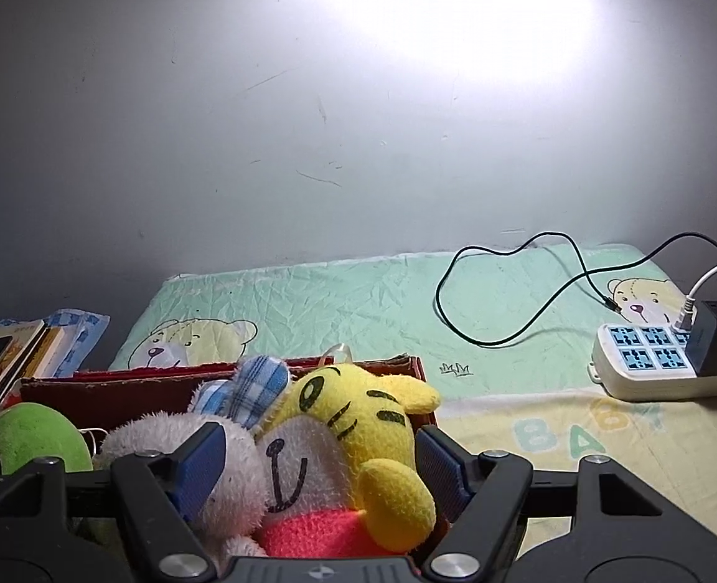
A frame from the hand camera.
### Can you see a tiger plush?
Yes.

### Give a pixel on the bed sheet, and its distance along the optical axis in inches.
[655, 455], 13.1 inches

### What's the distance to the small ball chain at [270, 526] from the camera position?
Not in view.

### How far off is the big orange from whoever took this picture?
Not found.

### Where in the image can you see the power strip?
[660, 362]

